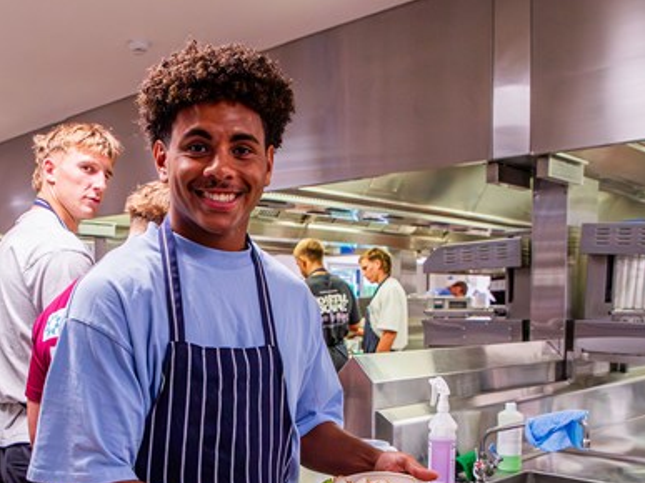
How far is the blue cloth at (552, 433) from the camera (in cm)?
204.5
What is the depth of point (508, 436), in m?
1.967
